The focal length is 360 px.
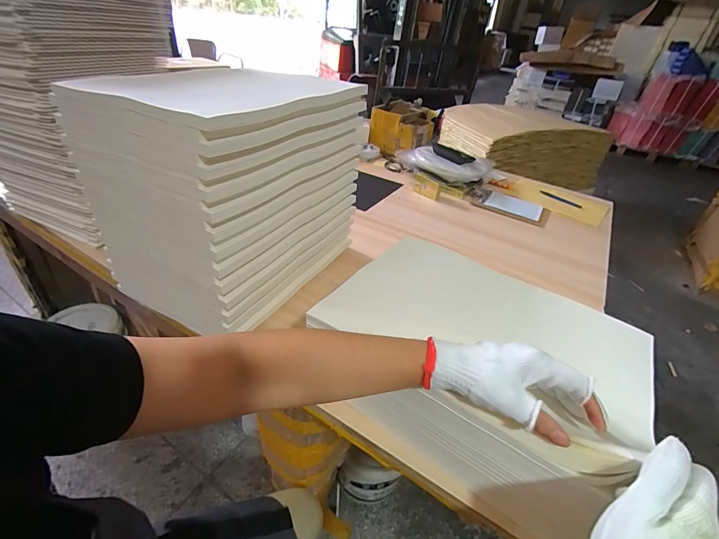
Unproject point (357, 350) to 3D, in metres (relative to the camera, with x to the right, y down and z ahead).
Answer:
(-0.002, 0.080, 0.353)

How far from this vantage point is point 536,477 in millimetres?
345

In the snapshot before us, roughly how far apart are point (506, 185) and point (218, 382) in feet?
3.772

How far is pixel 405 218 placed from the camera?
0.971 meters

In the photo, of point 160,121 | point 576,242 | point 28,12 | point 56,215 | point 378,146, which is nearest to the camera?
point 160,121

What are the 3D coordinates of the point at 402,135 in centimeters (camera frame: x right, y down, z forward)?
(15.4, -48.6, 129.2)

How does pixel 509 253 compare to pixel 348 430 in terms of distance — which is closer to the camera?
pixel 348 430

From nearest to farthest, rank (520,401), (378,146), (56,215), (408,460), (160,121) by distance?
(520,401)
(160,121)
(408,460)
(56,215)
(378,146)

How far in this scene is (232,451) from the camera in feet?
3.982

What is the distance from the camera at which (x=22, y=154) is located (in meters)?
0.669

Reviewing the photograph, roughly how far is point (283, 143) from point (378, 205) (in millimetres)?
544

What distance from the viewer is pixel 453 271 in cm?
51.9

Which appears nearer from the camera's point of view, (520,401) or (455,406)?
(520,401)

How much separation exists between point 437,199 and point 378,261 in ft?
2.033

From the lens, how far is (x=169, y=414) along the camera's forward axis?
0.302 metres

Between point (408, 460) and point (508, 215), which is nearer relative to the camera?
point (408, 460)

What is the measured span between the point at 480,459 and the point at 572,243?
0.733 m

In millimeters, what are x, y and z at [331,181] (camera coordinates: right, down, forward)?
(-51, -159, 645)

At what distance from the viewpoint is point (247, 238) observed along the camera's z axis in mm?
495

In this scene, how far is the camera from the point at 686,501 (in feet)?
0.849

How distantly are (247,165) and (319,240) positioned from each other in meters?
0.248

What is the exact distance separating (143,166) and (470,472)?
20.85 inches

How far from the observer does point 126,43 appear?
635 millimetres
